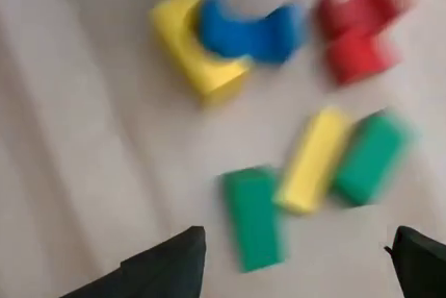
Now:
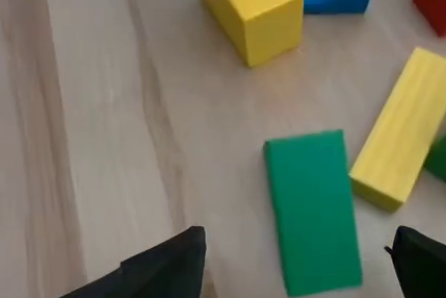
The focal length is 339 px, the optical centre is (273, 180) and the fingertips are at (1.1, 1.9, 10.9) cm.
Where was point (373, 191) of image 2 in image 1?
[295, 206]
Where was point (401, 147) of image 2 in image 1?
[310, 177]
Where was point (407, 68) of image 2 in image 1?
[316, 126]
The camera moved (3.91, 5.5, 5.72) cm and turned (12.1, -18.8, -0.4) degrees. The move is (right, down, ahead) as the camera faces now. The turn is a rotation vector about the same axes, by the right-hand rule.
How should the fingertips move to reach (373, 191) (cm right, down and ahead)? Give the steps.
In image 1: (295, 206)
Lens distortion: small
With the camera's turn undone = (295, 206) rotated by (-12.1, 18.8, 0.4) degrees = (417, 287)
Disparity in y = 287 - 191 = 96 px
Pixels from centre = 287 - 180 = 107 px
Depth = (focal length * move down - pixels from centre * move ahead) / disparity = (339 * 5.5 - 107 * 5.72) / 96 = (1864.5 - 612.04) / 96 = 1252.46 / 96 = 13.0 cm
Right of the camera = (x - centre x) * depth / focal length = (373 - 273) * 13.0 / 339 = 3.8 cm
Down from the camera = (y - centre y) * depth / focal length = (191 - 180) * 13.0 / 339 = 0.4 cm
Offset = (right, down, depth) - fingertips = (3.8, 0.4, 13.0) - (1.1, 1.9, 10.9) = (2.7, -1.5, 2.1) cm
Between the fingers? no
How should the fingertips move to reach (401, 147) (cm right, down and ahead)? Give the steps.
In image 1: (310, 177)
Lens distortion: small
With the camera's turn undone = (310, 177) rotated by (-12.1, 18.8, 0.4) degrees = (434, 254)
Disparity in y = 254 - 147 = 107 px
Pixels from centre = 254 - 180 = 74 px
Depth = (focal length * move down - pixels from centre * move ahead) / disparity = (339 * 5.5 - 74 * 5.72) / 107 = (1864.5 - 423.28) / 107 = 1441.22 / 107 = 13.5 cm
Right of the camera = (x - centre x) * depth / focal length = (401 - 273) * 13.5 / 339 = 5.1 cm
Down from the camera = (y - centre y) * depth / focal length = (147 - 180) * 13.5 / 339 = -1.3 cm
Offset = (right, down, depth) - fingertips = (5.1, -1.3, 13.5) - (1.1, 1.9, 10.9) = (4.0, -3.2, 2.6) cm
Between the fingers? no
